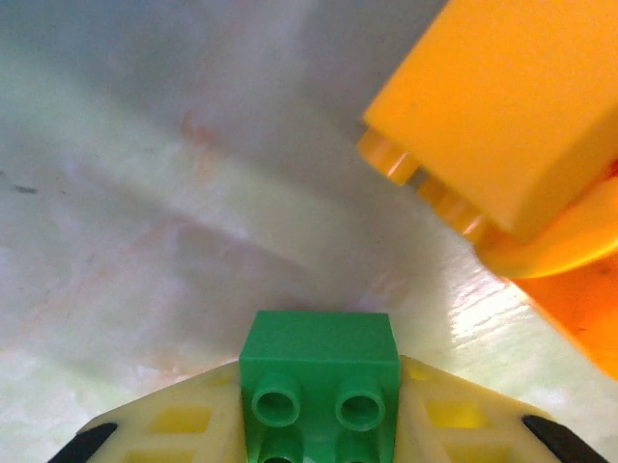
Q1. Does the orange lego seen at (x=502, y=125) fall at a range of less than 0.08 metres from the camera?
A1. yes

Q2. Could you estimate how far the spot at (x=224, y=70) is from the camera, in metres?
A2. approximately 0.082 metres

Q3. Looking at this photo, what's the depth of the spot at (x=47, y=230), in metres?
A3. approximately 0.098 metres

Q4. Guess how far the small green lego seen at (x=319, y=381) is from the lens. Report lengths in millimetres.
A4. approximately 75 millimetres

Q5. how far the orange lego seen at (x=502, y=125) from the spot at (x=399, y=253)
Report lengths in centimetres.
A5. approximately 4.4 centimetres

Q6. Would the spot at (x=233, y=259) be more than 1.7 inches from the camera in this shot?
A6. yes

